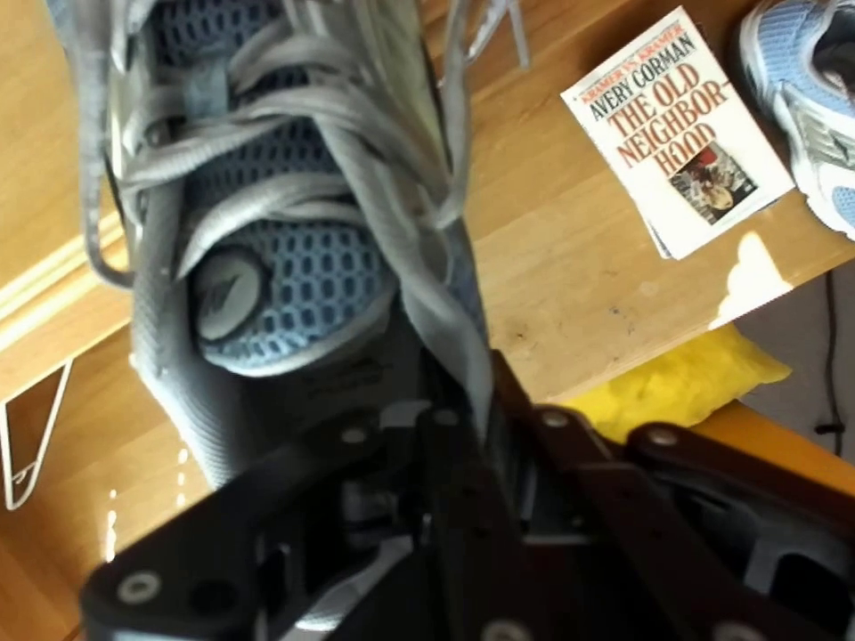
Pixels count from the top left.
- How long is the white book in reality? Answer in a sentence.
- It's about 174 millimetres long.
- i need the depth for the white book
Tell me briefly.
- Maybe 537 millimetres.
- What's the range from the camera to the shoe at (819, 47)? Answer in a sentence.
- It's roughly 498 millimetres from the lens.
